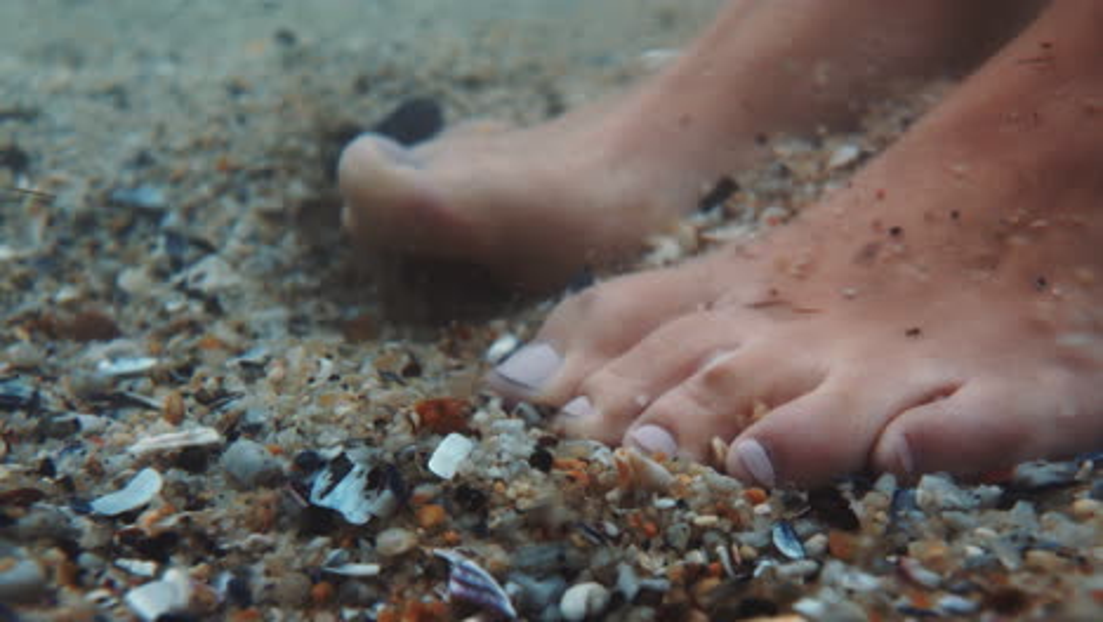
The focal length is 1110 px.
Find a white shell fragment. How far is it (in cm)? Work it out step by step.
Location: (177, 441)
Edge pixels: (130, 448), (220, 434)
Size in the image = √((220 - 130)² + (448 - 434)²) = 91 px
Real size ≈ 1.9 cm
Distance from the camera = focal length · real size / size in the image = 1110 · 1.9 / 91 = 23.2 cm
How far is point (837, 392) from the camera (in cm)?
23.8
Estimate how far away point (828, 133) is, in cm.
33.0
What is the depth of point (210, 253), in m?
0.344
